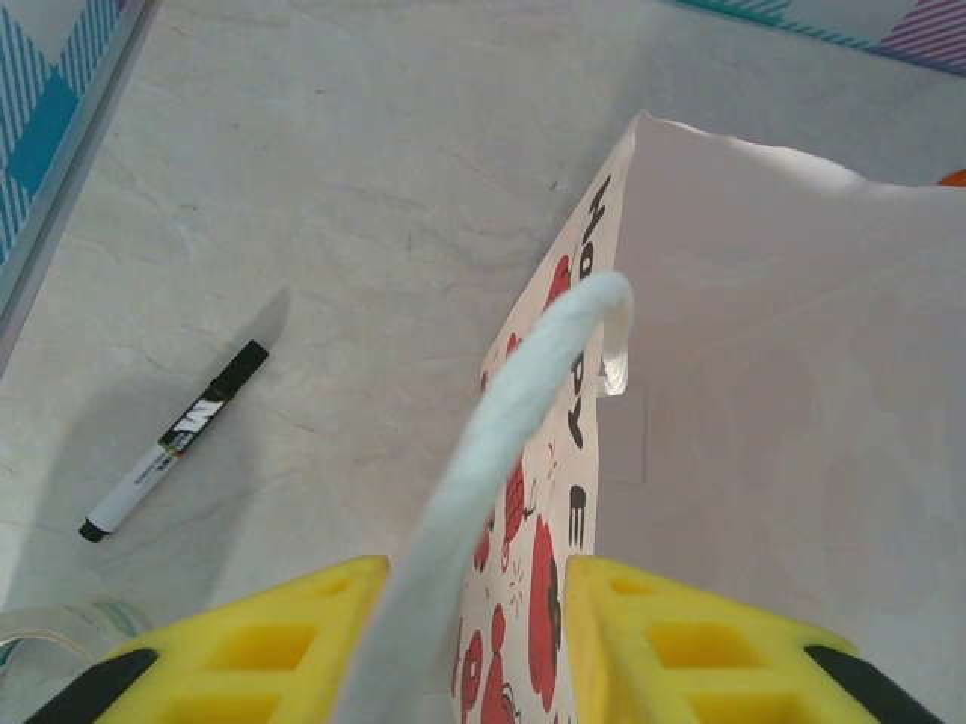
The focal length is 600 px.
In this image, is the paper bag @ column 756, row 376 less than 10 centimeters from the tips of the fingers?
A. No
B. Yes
A
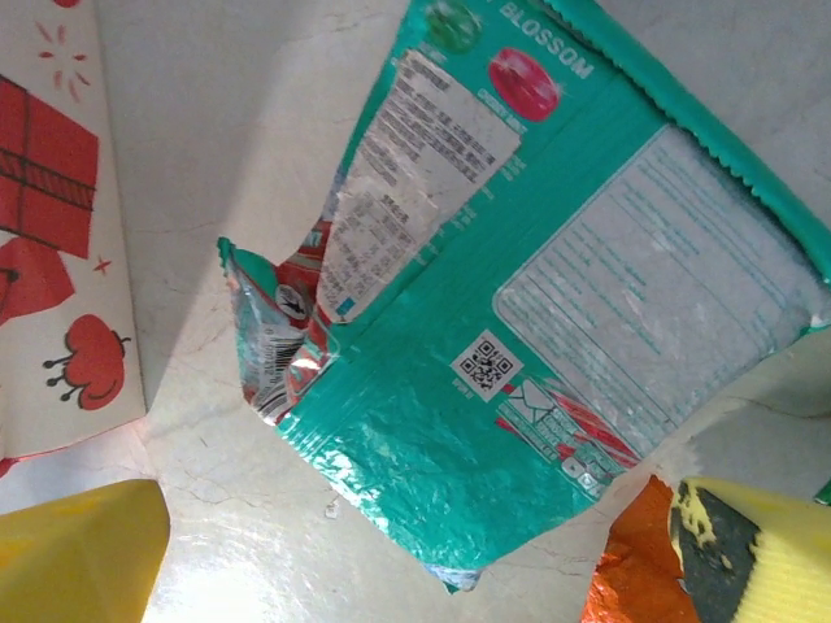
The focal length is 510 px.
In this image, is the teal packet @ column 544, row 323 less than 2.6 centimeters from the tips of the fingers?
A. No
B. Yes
A
